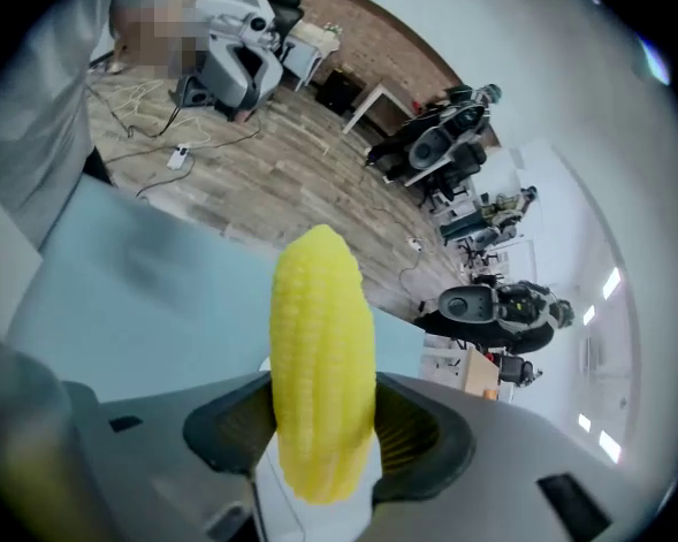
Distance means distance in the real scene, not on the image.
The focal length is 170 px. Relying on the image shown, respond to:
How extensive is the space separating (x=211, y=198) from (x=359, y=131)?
200.8 cm

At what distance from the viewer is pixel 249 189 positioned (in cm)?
107.9

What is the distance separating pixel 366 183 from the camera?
1.774 metres

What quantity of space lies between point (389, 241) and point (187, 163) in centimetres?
186.6

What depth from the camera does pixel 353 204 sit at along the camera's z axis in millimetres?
1598

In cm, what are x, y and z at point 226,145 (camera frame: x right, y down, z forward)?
(-83.1, -96.8, 101.9)

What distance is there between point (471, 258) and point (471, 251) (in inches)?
8.05

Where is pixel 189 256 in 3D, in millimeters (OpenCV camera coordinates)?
(-267, -32, 251)

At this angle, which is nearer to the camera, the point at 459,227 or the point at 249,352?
the point at 249,352

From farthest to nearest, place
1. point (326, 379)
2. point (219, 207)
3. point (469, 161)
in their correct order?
point (469, 161)
point (219, 207)
point (326, 379)

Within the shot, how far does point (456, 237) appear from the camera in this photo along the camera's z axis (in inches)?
98.57

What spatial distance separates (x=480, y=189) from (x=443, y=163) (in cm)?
112.8

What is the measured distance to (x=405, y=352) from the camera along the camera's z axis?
19.23 inches

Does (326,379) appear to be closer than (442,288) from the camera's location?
Yes

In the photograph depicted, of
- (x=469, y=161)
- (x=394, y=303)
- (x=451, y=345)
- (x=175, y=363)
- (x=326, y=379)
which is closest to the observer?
(x=326, y=379)

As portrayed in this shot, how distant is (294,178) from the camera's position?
1.292 m

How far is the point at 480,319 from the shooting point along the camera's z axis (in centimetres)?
104.4

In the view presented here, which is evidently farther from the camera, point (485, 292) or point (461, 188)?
point (461, 188)

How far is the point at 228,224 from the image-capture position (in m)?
0.970

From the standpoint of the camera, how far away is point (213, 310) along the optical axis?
0.256 meters

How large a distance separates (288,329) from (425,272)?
7.554 ft

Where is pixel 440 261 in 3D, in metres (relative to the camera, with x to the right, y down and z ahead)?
(1.502, -0.153, 2.392)
